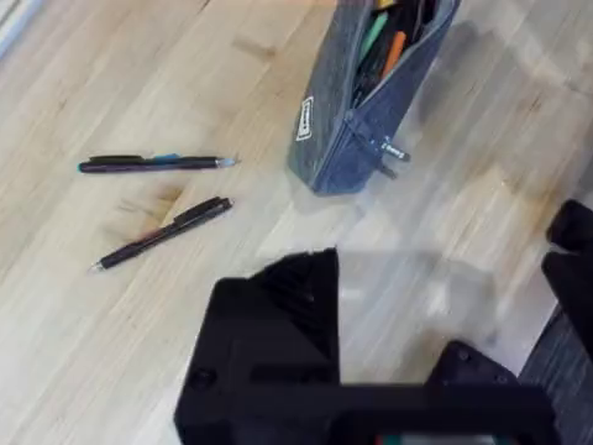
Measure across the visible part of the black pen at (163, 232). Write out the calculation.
Actual size ≈ 14.0 cm
Opposite edges: (92, 267), (228, 200)
Apparent size = √((228 - 92)² + (267 - 200)²) = 152 px
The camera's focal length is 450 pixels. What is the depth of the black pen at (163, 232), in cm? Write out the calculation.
Depth = focal length × actual size / apparent size = 450 × 14.0 / 152 = 41.4 cm
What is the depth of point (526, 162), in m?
0.444
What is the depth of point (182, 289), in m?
0.416
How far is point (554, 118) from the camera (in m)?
0.451
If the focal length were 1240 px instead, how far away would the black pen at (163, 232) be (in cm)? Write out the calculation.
Depth = focal length × actual size / apparent size = 1240 × 14.0 / 152 = 114.2 cm
